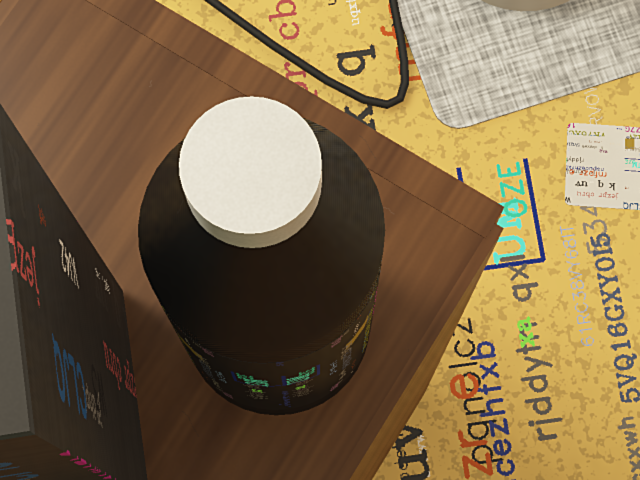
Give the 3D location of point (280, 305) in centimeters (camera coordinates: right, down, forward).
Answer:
(-0.9, 1.5, 35.0)

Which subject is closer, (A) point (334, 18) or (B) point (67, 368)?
(B) point (67, 368)

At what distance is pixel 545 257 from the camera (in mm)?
931

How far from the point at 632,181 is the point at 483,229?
46.2cm

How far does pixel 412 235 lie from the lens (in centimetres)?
50.3

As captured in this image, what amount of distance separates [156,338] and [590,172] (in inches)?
19.93

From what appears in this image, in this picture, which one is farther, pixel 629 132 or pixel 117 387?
pixel 629 132

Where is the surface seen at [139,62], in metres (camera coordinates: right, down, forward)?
(-0.062, -0.061, 0.518)

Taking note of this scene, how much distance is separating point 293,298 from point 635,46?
2.167 ft

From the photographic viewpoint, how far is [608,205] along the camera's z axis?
938mm

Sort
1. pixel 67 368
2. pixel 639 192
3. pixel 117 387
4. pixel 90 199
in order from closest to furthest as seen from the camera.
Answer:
pixel 67 368
pixel 117 387
pixel 90 199
pixel 639 192

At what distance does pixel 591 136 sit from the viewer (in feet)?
3.112

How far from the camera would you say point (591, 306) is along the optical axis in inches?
36.38

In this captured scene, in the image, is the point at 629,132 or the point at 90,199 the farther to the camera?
the point at 629,132

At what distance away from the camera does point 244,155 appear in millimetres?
316

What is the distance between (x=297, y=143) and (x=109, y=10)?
0.736 feet

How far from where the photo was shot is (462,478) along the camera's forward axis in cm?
90.0

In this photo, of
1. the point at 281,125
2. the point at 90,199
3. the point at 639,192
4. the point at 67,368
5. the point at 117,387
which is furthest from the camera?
the point at 639,192

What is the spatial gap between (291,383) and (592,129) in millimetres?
569

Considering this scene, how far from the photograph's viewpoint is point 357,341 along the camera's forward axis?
1.397 ft

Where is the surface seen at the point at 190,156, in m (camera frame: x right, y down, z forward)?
(-0.027, -0.018, 0.316)

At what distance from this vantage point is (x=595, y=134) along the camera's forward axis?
3.113 feet

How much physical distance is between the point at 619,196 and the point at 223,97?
479 mm
